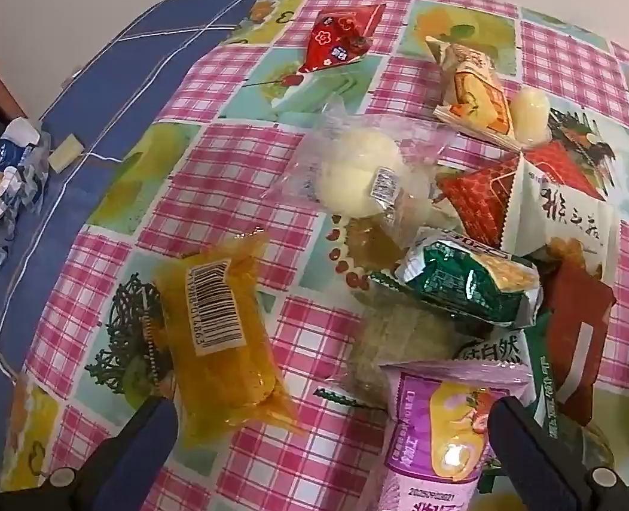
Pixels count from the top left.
Q: Need depth of the surface at (55, 325) from the camera. (in cm)
A: About 22.4cm.
Q: Compute the depth of the surface at (79, 223) in camera coordinates. (in cm)
A: About 26.6cm.
Q: Which lies at a shorter distance from the camera: the surface at (174, 392) or the surface at (403, 382)?
A: The surface at (403, 382).
